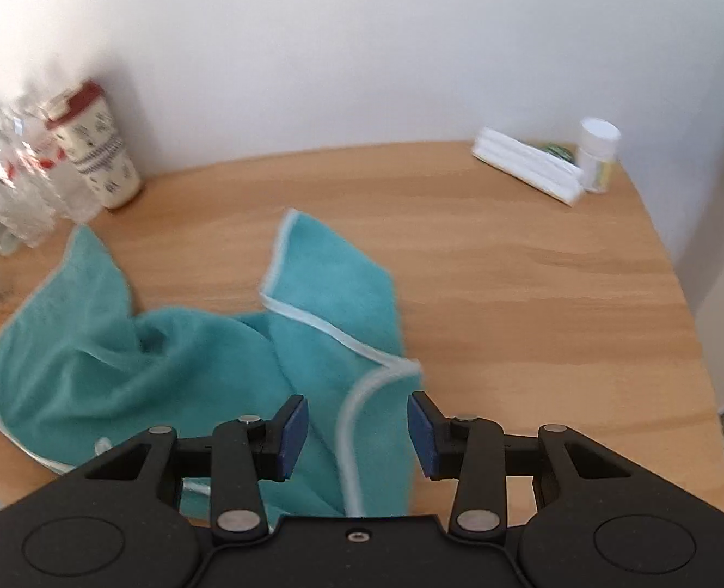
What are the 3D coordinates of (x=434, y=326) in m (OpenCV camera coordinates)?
(0.055, 0.024, 0.298)

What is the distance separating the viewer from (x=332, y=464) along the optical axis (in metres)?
0.240

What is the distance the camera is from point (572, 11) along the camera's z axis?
0.296 m

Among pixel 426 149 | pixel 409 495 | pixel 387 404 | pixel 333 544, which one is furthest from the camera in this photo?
pixel 426 149

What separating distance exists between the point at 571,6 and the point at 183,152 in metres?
0.516

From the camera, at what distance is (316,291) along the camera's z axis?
1.090 feet

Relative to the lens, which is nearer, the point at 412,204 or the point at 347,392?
the point at 347,392

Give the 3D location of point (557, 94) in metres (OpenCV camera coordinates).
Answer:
(0.224, -0.230, 0.380)

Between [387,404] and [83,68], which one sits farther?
[83,68]

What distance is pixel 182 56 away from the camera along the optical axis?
1.255 ft

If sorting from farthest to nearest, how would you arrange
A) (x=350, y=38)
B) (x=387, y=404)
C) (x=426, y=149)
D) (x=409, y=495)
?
(x=426, y=149) > (x=350, y=38) > (x=387, y=404) > (x=409, y=495)

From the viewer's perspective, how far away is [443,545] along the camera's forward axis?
0.165 ft

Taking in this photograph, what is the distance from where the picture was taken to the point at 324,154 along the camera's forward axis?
469 millimetres

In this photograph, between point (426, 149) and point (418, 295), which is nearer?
point (418, 295)

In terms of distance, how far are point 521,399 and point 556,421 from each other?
0.096 ft

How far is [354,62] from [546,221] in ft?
0.862

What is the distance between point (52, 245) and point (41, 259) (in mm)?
28

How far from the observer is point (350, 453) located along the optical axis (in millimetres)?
235

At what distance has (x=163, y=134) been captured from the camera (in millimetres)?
473

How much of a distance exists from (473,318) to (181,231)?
0.326m

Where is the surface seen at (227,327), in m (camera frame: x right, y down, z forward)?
(-0.105, 0.026, 0.302)

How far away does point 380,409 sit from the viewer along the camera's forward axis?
25.4 centimetres

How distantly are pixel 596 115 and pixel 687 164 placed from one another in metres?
0.168
